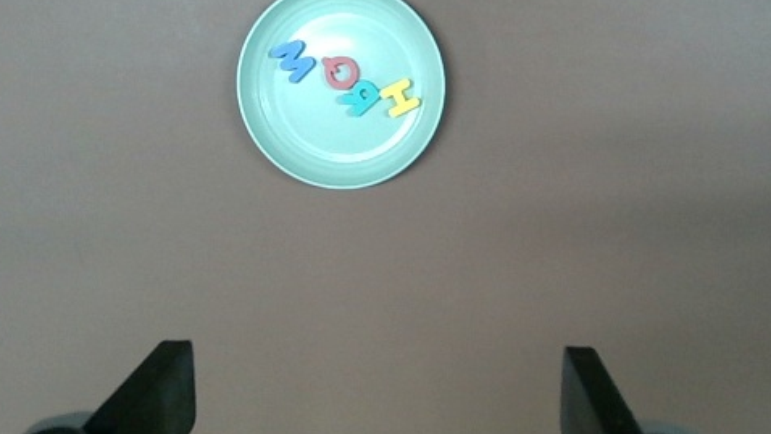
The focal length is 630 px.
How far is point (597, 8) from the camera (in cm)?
60.7
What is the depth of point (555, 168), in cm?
62.9
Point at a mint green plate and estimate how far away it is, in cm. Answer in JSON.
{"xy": [312, 134], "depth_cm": 62.4}
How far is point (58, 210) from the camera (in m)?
0.642
